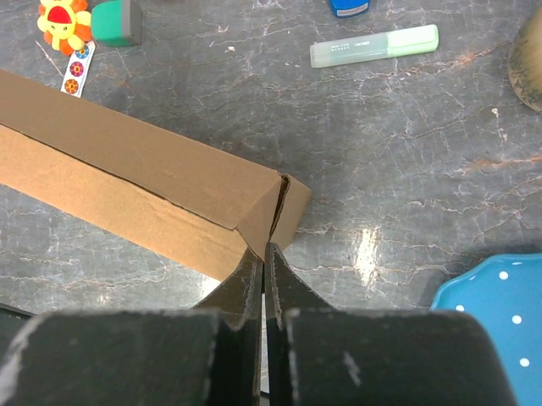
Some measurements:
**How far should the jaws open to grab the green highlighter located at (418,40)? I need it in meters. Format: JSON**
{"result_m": 0.022}

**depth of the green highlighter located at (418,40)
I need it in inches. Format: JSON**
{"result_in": 11.8}

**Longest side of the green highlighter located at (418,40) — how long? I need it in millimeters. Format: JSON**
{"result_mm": 116}

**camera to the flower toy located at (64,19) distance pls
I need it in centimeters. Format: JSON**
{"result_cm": 37.1}

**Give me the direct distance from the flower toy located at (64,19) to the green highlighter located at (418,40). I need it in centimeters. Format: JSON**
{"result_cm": 38.1}

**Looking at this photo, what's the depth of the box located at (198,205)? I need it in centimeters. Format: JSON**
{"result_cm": 14.8}

